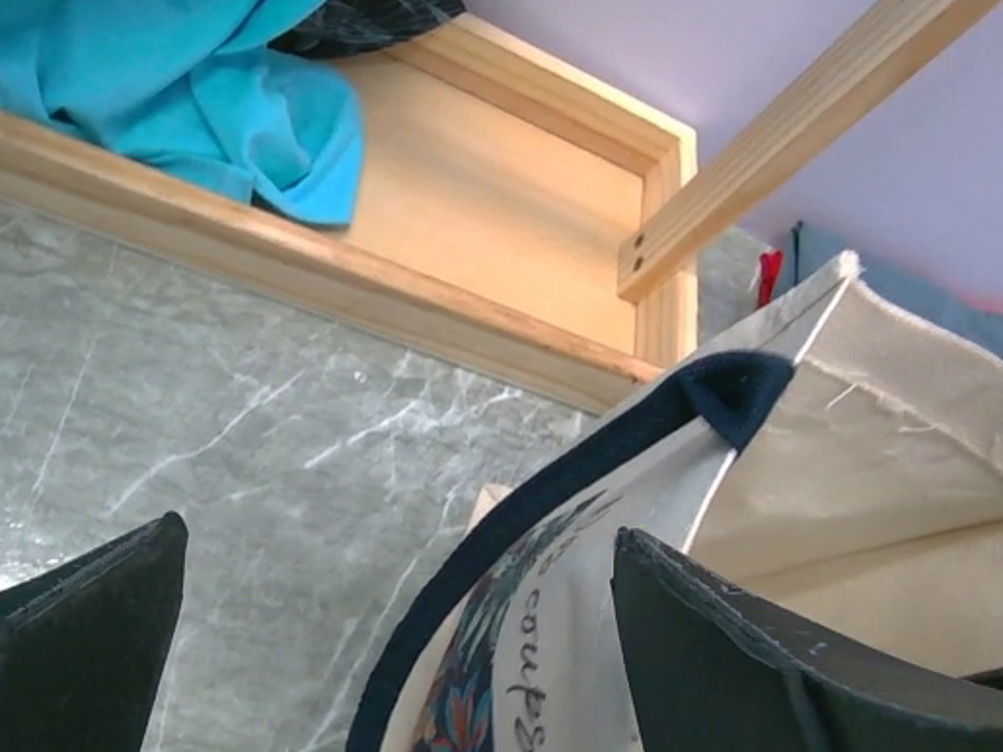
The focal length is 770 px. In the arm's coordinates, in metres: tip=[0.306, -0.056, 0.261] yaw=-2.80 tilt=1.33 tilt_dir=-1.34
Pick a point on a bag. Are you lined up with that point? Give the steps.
Bag: at (885, 495)
Spot straight below the gripper: (199, 684)
Gap right in the image ≈ 0.218 m
Gap up in the image ≈ 0.061 m
Image right, in the arm's axes = (cos(yaw), sin(yaw)) = (cos(-2.80), sin(-2.80)) = (-0.942, -0.335)
Image up, in the arm's axes = (-sin(yaw), cos(yaw)) = (0.335, -0.942)
Move = gap right × image right + gap up × image up = 0.218 × (-0.942, -0.335) + 0.061 × (0.335, -0.942) = (-0.185, -0.130) m
New position = tip + move = (0.306, -0.056) + (-0.185, -0.130) = (0.121, -0.186) m
Distance to move = √((-0.185)² + (-0.130)²) = 0.226 m
Lined up (within 0.02 m)? 0.226 ≥ 0.02, so no
